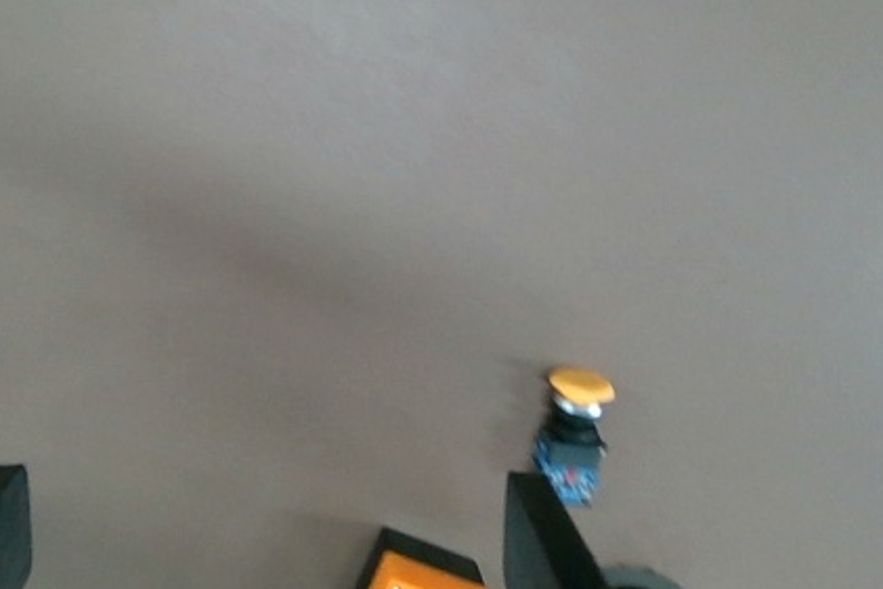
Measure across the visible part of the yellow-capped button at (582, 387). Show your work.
Actual span ≈ 4.0 cm
Edge pixels: (548, 379), (613, 395)
Span in pixels = √((613 - 548)² + (395 - 379)²) = 67 px
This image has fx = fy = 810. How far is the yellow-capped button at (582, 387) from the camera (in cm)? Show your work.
Depth = focal length × actual span / span in pixels = 810 × 4.0 / 67 = 48.4 cm
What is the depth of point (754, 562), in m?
0.551
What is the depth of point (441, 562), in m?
0.528
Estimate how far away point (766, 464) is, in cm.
54.2
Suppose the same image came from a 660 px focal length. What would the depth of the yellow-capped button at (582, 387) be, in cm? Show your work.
Depth = focal length × actual span / span in pixels = 660 × 4.0 / 67 = 39.4 cm
